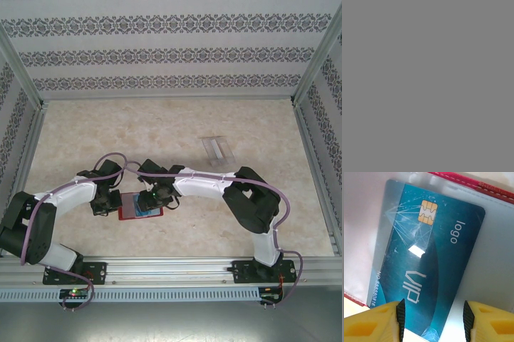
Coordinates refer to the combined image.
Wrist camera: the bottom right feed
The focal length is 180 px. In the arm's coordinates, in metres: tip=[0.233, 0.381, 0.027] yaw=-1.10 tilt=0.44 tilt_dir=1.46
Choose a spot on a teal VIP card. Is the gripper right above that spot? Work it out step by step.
Teal VIP card: pixel (424, 264)
Spot straight below the gripper: (441, 298)
Error right in the image ≈ -0.011 m
Error up in the image ≈ 0.020 m
Image right, in the arm's axes = (cos(yaw), sin(yaw)) = (cos(-1.10), sin(-1.10)) = (0.454, -0.891)
Image up, in the arm's axes = (-sin(yaw), cos(yaw)) = (0.891, 0.454)
Move = error right × image right + error up × image up = -0.011 × (0.454, -0.891) + 0.020 × (0.891, 0.454) = (0.013, 0.019) m
Target = tip + move = (0.233, 0.381) + (0.013, 0.019) = (0.246, 0.400) m
Length of the move = √(0.013² + 0.019²) = 0.023 m
Lined up (within 0.02 m)? 0.023 ≥ 0.02, so no
